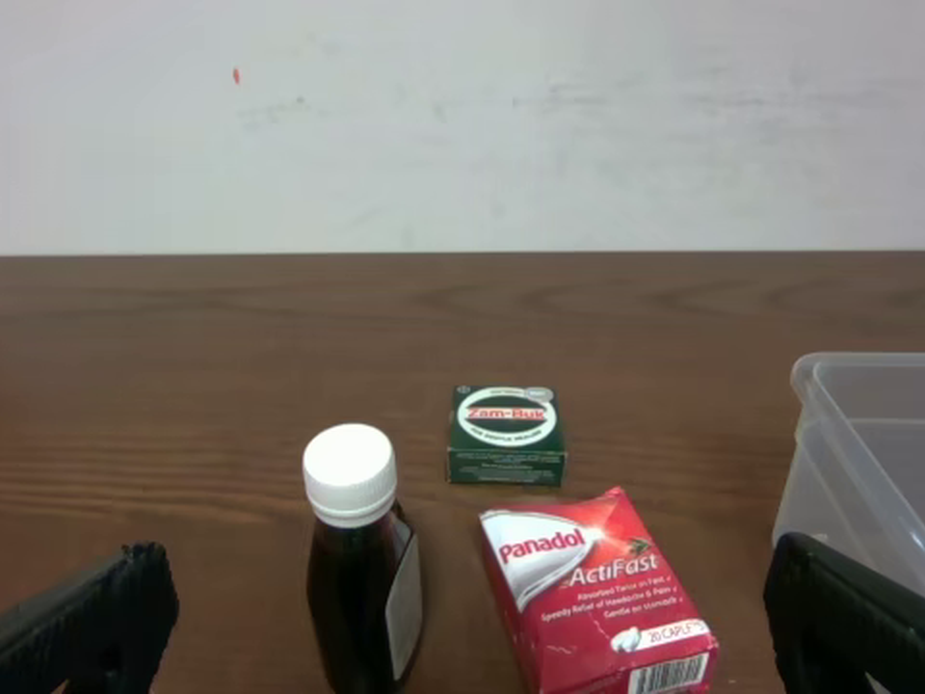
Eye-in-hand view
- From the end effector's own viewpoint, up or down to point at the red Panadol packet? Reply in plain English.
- Down from the camera's view.
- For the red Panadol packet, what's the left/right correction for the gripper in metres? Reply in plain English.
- Roughly 0.058 m right for the red Panadol packet.
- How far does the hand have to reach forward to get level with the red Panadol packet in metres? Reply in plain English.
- 0.088 m along the approach axis.
